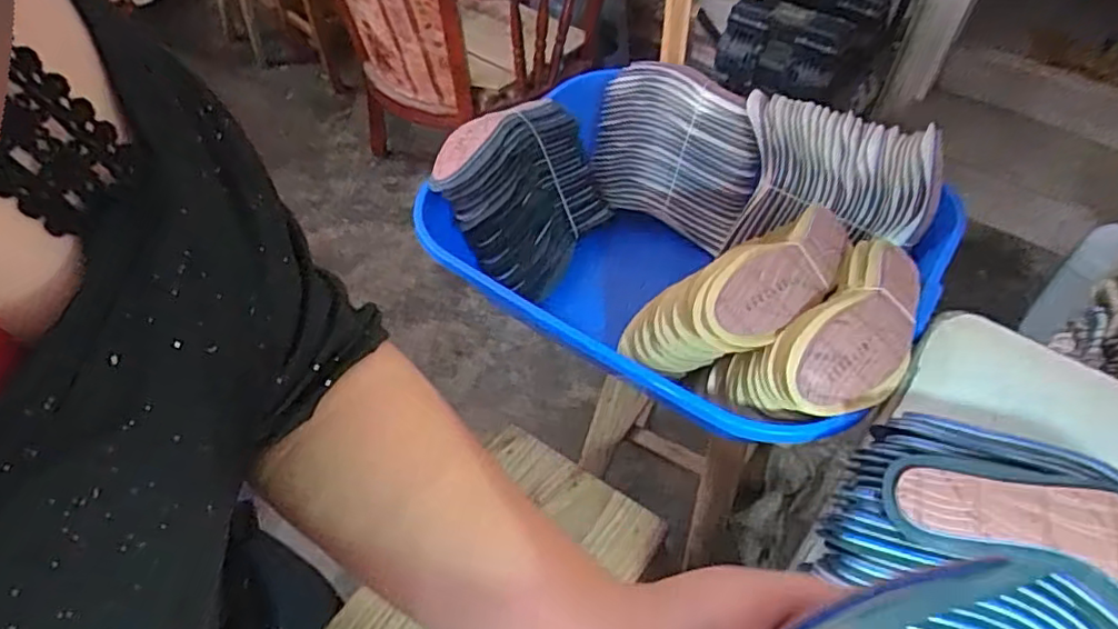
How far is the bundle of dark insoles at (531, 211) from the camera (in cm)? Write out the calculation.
Endpoints: (456, 128), (555, 285)
Actual size ≈ 26.5 cm
Apparent size = √((555 − 456)² + (285 − 128)²) = 186 px
Focal length ≈ 680 px
Depth = focal length × actual size / apparent size = 680 × 26.5 / 186 = 96.9 cm
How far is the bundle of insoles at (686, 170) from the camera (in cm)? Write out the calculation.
Endpoints: (600, 109), (757, 184)
Actual size ≈ 26.2 cm
Apparent size = √((757 − 600)² + (184 − 109)²) = 174 px
Depth = focal length × actual size / apparent size = 680 × 26.2 / 174 = 102.4 cm
